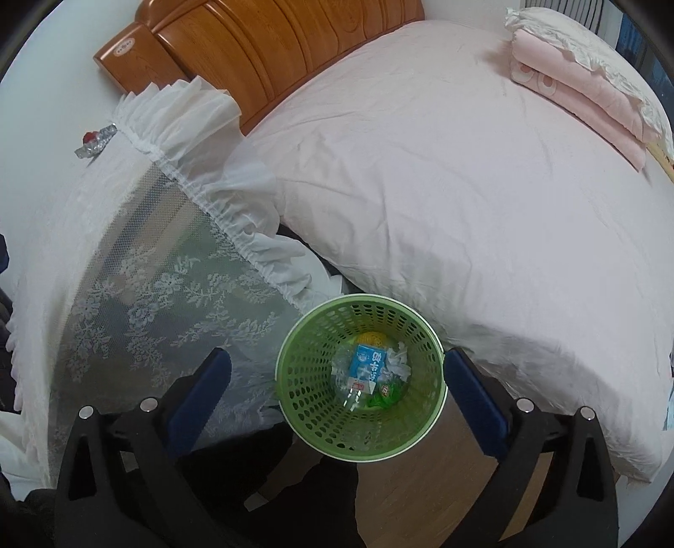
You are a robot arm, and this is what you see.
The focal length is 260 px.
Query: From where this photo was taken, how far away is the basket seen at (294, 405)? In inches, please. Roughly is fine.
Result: The depth is 15 inches.
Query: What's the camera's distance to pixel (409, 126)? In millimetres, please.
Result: Close to 533 millimetres.
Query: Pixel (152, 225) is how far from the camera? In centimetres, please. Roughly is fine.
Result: 21 centimetres.
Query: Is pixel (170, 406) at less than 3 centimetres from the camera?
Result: no
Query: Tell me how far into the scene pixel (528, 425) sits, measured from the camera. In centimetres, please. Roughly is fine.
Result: Somewhere near 5 centimetres.
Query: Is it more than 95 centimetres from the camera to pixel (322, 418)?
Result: no
